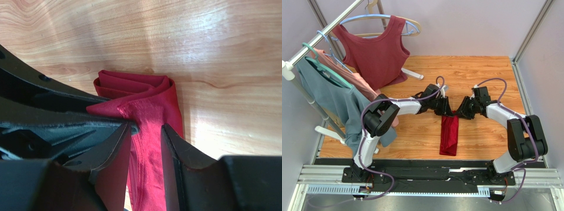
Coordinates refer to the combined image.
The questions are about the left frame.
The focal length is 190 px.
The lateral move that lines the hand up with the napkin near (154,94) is 0.8 cm right.
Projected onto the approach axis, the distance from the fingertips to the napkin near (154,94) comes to 1.8 cm.
